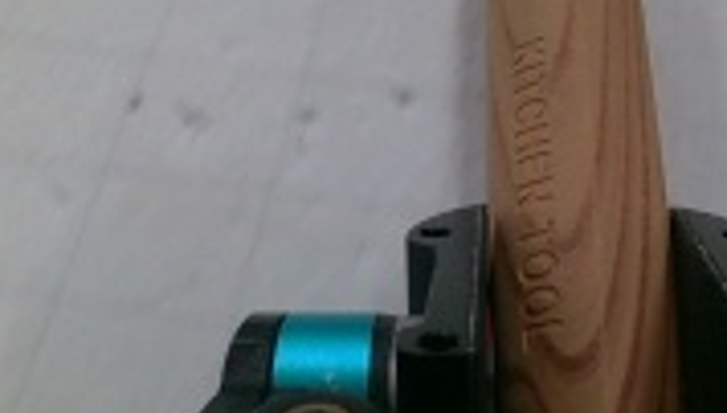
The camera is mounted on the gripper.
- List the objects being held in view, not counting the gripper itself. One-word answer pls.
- utensil
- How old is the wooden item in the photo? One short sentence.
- I can't tell its age from the photo.
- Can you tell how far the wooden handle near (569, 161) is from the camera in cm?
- 8.8 cm
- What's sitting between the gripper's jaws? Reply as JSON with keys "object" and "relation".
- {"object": "wooden handle", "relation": "between the black gripper jaws"}
